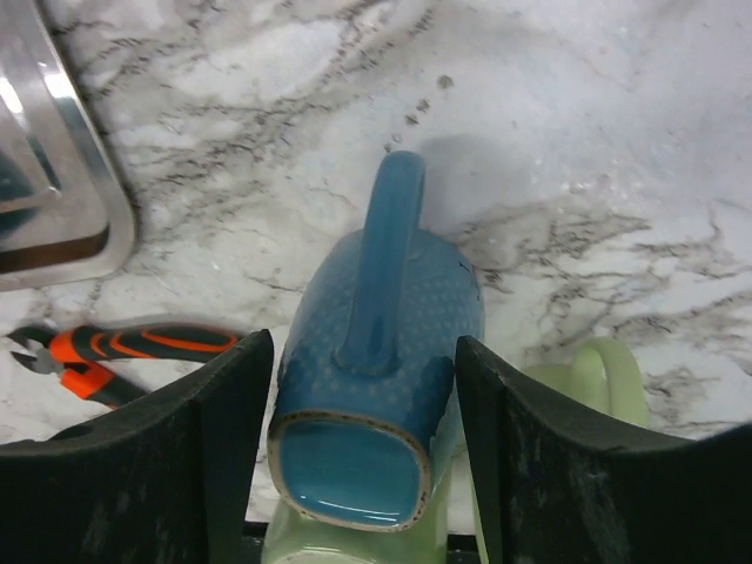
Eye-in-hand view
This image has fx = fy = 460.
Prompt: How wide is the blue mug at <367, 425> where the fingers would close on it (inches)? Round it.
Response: about 2 in

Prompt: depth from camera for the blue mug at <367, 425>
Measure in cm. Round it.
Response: about 13 cm

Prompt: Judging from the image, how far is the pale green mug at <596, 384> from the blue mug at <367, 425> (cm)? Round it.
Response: about 13 cm

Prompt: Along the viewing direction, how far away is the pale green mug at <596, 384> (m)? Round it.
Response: about 0.20 m

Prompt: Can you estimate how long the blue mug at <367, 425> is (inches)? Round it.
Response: about 5 in

